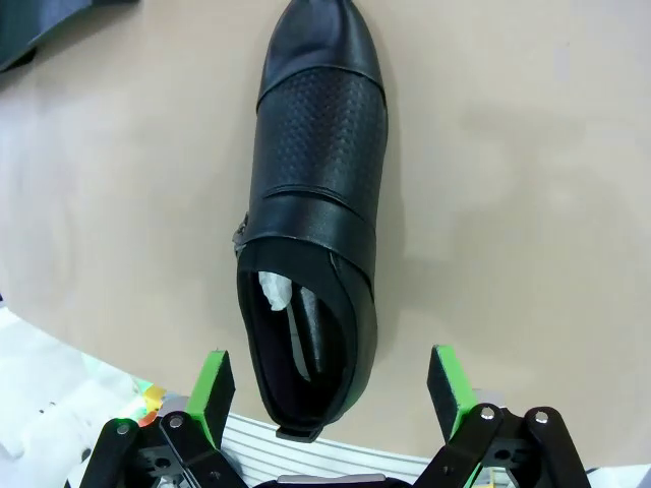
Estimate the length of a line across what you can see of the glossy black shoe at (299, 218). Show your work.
Real span ≈ 6.7 cm
Edges: (247, 216), (374, 223)
Apparent span = sqrt((374 - 247)^2 + (223 - 216)^2) = 127 px
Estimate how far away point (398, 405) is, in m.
0.281
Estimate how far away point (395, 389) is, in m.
0.277
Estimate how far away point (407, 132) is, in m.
0.224
